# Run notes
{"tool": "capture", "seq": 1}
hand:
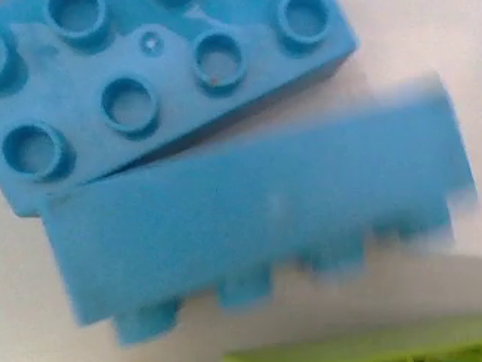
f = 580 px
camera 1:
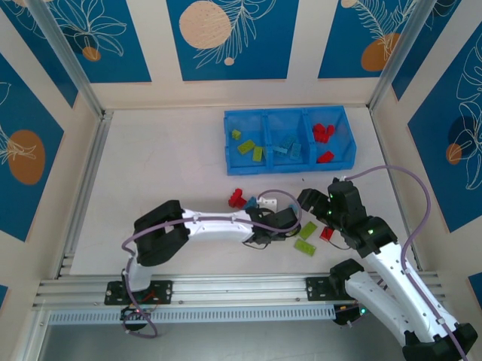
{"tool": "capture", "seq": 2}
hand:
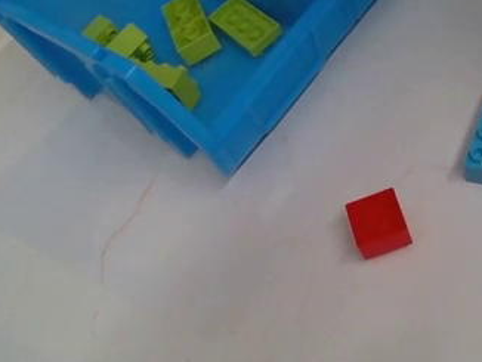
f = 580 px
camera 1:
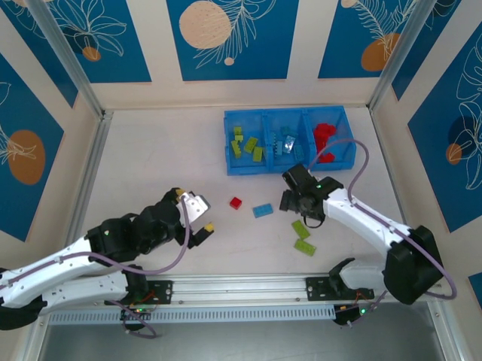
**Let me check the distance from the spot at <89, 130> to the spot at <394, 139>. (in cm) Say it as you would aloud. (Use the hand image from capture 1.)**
five centimetres

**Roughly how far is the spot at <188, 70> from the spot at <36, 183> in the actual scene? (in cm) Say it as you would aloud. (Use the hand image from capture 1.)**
three centimetres

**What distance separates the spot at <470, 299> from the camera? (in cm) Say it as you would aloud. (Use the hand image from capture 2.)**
thirty-one centimetres

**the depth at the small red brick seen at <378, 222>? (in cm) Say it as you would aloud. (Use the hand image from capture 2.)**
thirty-four centimetres

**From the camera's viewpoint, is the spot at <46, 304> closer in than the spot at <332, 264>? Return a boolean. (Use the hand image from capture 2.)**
false

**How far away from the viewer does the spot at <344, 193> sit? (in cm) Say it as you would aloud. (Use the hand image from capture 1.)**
nine centimetres

